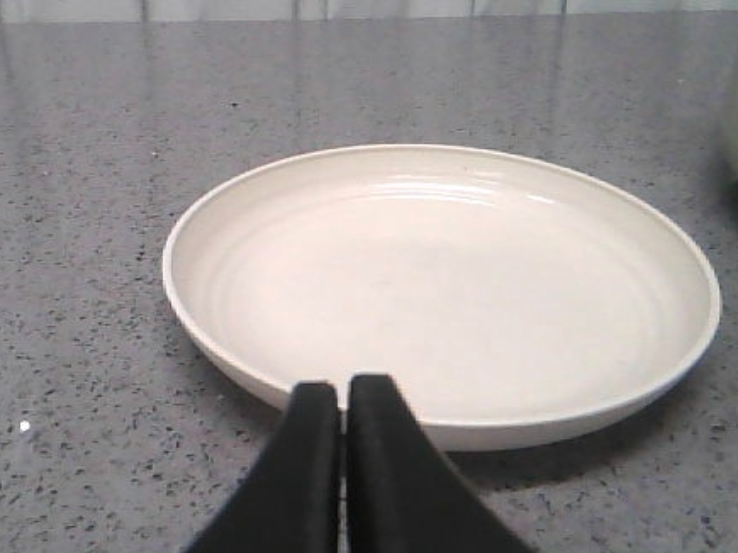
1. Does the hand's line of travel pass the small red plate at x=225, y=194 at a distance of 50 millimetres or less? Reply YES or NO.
I don't see any small red plate in this image.
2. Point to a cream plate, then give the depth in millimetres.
x=441, y=284, 325 millimetres
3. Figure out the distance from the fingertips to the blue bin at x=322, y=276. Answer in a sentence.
I can't find the blue bin in this picture.
